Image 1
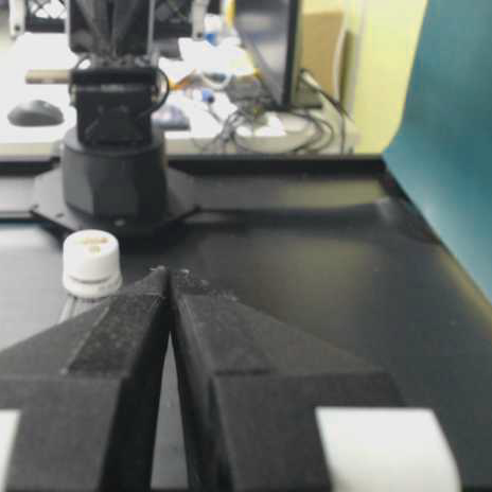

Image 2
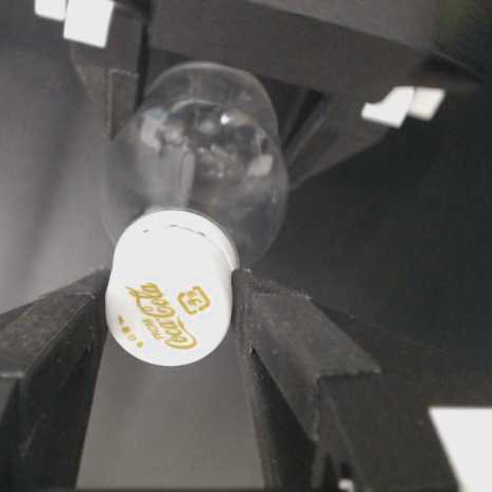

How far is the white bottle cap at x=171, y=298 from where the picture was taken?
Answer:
15.7 cm
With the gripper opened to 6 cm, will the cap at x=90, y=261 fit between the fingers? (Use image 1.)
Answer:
Yep
